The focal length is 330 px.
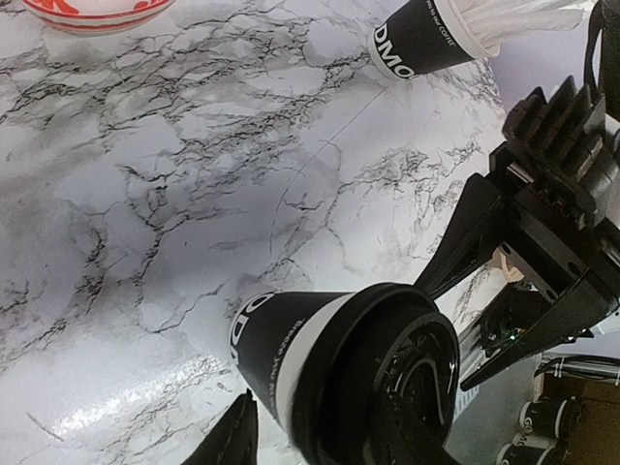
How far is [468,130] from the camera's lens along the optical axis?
393mm

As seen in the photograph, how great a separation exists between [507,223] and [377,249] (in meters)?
0.133

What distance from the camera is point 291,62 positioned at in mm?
235

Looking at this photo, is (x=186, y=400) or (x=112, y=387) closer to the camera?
(x=112, y=387)

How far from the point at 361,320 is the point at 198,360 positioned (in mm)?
127

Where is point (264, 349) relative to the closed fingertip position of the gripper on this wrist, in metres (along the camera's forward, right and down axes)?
(0.051, -0.025, -0.002)

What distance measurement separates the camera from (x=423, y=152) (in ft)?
1.077

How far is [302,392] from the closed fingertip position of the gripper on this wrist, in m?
0.010

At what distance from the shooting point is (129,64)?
0.542 feet

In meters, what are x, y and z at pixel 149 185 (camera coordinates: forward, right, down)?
(0.176, -0.099, -0.032)

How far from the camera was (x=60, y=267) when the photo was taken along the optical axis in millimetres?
144

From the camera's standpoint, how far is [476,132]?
0.407 meters

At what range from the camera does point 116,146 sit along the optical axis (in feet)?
0.537

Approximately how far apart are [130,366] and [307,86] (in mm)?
238

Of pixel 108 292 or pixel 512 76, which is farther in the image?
pixel 512 76

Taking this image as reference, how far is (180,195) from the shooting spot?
0.187 metres

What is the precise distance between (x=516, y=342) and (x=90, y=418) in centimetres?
23.4

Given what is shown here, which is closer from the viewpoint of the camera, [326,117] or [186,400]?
[186,400]

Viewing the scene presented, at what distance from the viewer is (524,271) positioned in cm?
16.8

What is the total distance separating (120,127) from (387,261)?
23.6cm

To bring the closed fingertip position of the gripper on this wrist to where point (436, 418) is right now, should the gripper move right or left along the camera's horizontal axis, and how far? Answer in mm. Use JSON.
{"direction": "right", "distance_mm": 52}

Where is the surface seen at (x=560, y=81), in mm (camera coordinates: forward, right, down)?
(434, 445, -287)

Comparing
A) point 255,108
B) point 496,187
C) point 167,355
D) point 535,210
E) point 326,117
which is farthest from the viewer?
point 326,117

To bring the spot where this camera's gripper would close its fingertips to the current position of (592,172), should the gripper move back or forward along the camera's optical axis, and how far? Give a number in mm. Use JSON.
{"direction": "back", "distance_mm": 34}

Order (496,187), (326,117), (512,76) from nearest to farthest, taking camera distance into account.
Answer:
(496,187) < (326,117) < (512,76)

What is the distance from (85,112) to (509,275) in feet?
1.461

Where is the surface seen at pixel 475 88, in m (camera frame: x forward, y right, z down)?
(0.423, 0.242, -0.229)
